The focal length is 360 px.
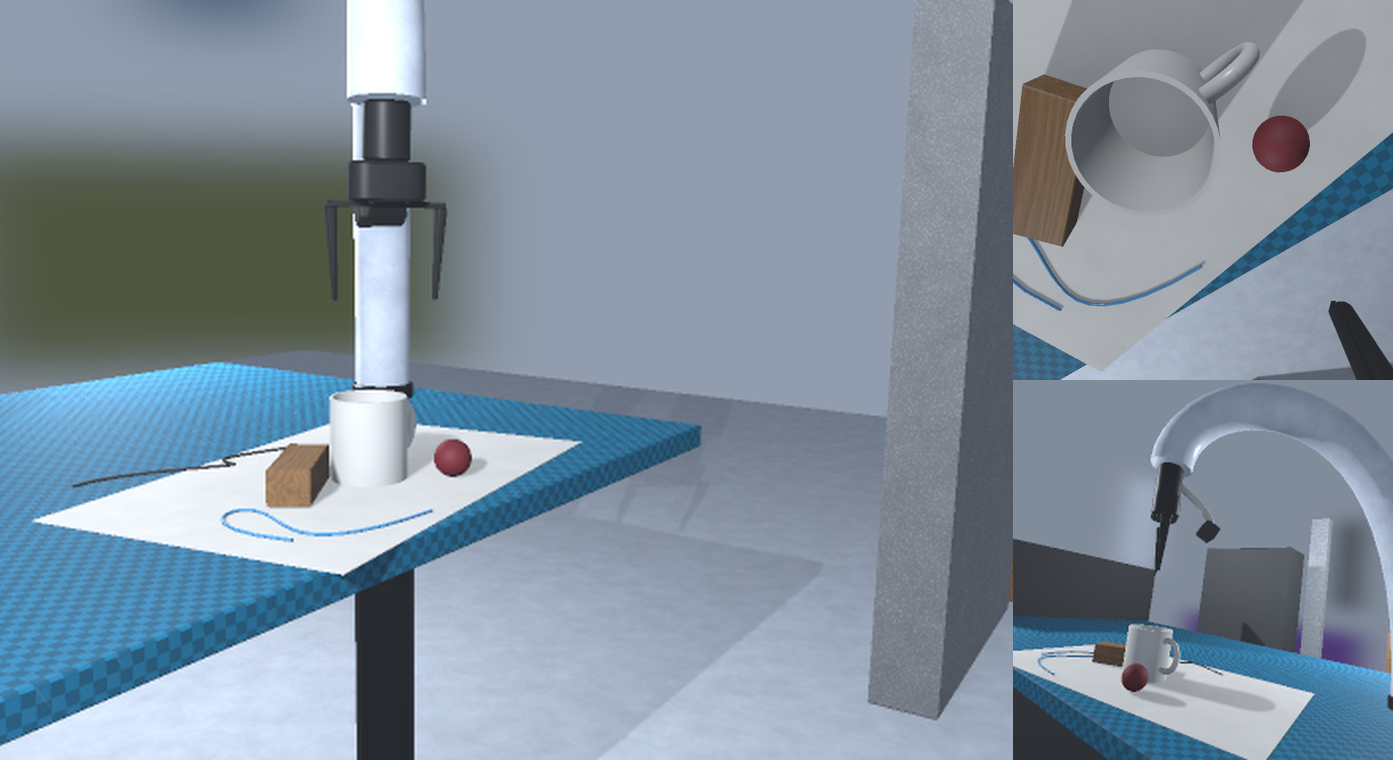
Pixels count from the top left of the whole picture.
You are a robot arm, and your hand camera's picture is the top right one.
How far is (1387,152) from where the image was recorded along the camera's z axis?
11.02 inches

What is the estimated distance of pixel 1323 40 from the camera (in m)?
0.243

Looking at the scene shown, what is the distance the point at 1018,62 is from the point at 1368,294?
1.374 metres

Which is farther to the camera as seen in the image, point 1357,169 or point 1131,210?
point 1357,169

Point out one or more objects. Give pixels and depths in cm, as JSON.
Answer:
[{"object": "block", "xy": [1044, 164], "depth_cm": 24.5}, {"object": "mug", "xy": [1153, 130], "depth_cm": 26.7}, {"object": "ball", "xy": [1280, 144], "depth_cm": 23.6}]

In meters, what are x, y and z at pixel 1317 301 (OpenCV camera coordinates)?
(0.421, 0.410, 1.330)

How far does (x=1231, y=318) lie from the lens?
1372 mm

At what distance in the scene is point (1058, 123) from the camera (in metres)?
0.232

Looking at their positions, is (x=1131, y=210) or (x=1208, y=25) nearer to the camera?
(x=1131, y=210)

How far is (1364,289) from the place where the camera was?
1304 mm

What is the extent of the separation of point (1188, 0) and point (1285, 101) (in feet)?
0.309

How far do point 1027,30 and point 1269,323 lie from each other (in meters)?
1.348

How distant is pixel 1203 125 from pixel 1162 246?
0.117m

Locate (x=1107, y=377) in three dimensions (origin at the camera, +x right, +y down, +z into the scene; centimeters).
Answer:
(-40.1, 78.8, 152.6)

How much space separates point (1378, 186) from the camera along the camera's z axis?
29.3cm

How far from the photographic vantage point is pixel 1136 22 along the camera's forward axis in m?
0.238

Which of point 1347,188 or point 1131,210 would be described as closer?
point 1131,210

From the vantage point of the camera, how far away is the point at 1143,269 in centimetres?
33.2
